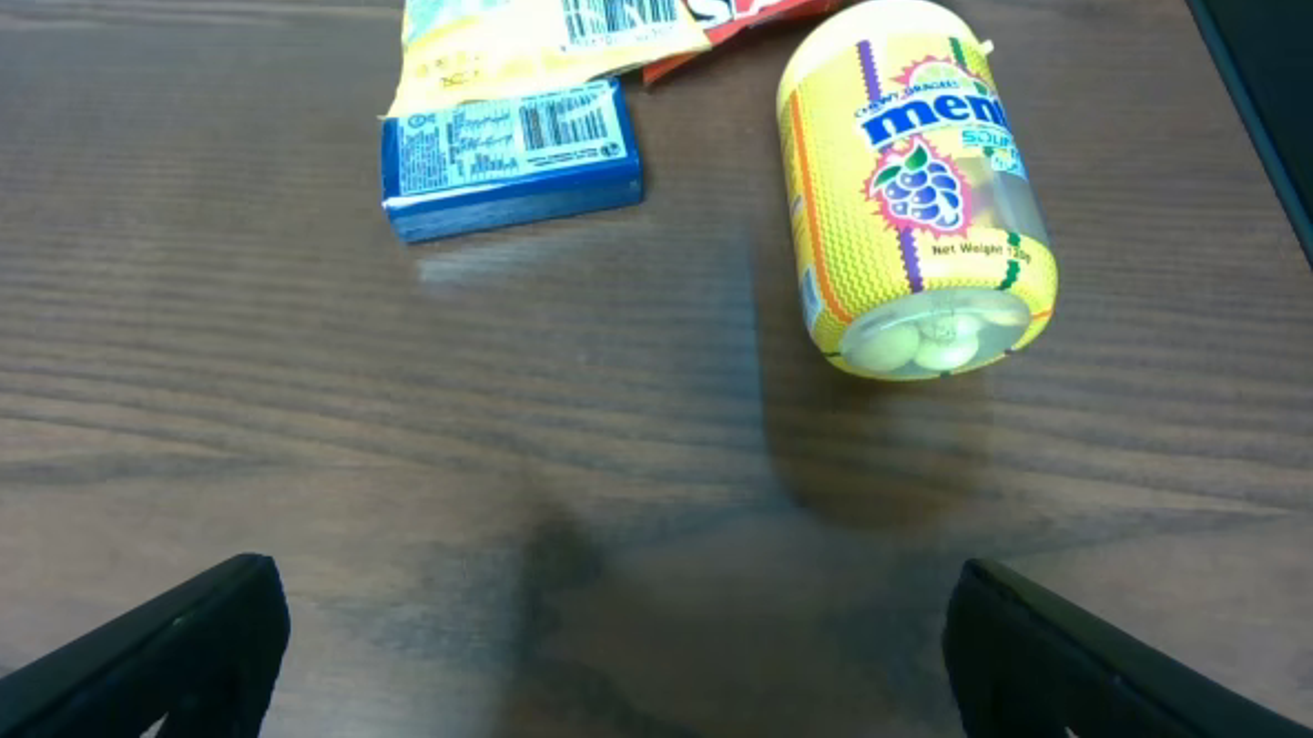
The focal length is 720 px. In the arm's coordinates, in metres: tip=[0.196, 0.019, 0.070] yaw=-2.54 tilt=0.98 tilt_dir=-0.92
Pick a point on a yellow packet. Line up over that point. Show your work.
Yellow packet: pixel (537, 14)
Going straight down, the gripper lands at: (629, 662)
Error right in the image ~ -0.028 m
Error up in the image ~ 0.190 m
Image right, in the arm's axes = (cos(yaw), sin(yaw)) = (cos(-2.54), sin(-2.54)) = (-0.824, -0.566)
Image up, in the arm's axes = (-sin(yaw), cos(yaw)) = (0.566, -0.824)
Move = error right * image right + error up * image up = -0.028 * (-0.824, -0.566) + 0.190 * (0.566, -0.824) = (0.131, -0.141) m
Goal = tip + move = (0.196, 0.019) + (0.131, -0.141) = (0.327, -0.122) m
Length of the move = sqrt(0.131**2 + (-0.141)**2) = 0.192 m
Already lined up (within 0.02 m)? 0.192 >= 0.02, so no
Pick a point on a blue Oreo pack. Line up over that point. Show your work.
Blue Oreo pack: pixel (511, 160)
Going straight down, the gripper lands at: (629, 662)
Error right in the image ~ -0.033 m
Error up in the image ~ 0.134 m
Image right, in the arm's axes = (cos(yaw), sin(yaw)) = (cos(-2.54), sin(-2.54)) = (-0.824, -0.566)
Image up, in the arm's axes = (-sin(yaw), cos(yaw)) = (0.566, -0.824)
Move = error right * image right + error up * image up = -0.033 * (-0.824, -0.566) + 0.134 * (0.566, -0.824) = (0.103, -0.092) m
Goal = tip + move = (0.196, 0.019) + (0.103, -0.092) = (0.299, -0.073) m
Length of the move = sqrt(0.103**2 + (-0.092)**2) = 0.138 m
Already lined up (within 0.02 m)? 0.138 >= 0.02, so no
